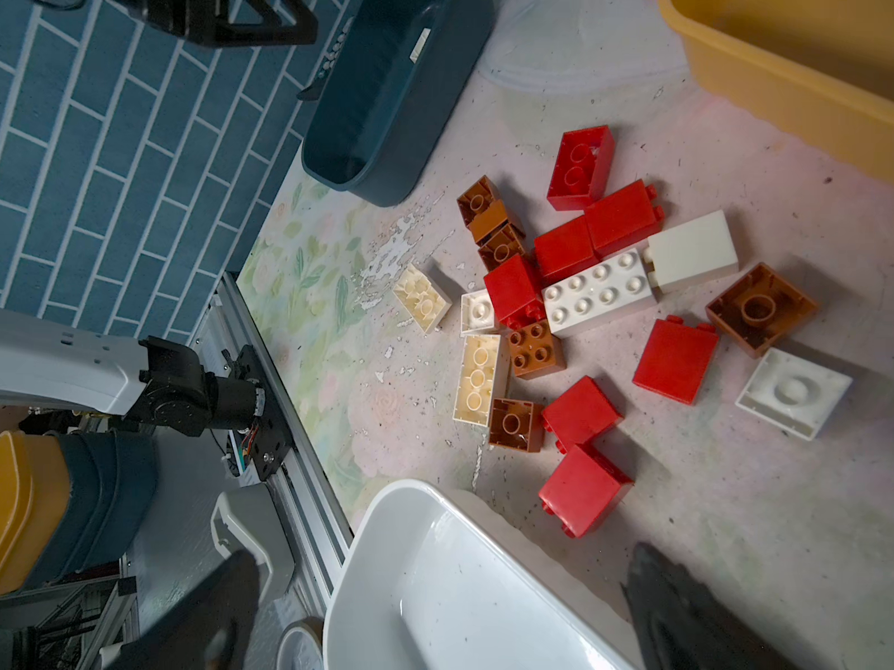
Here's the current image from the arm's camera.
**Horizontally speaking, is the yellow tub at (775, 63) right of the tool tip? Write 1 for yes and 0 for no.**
1

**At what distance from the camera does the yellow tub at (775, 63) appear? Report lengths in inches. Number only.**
6.6

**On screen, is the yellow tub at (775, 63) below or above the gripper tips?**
above

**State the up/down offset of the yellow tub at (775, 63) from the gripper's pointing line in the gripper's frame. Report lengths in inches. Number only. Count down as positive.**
-4.6

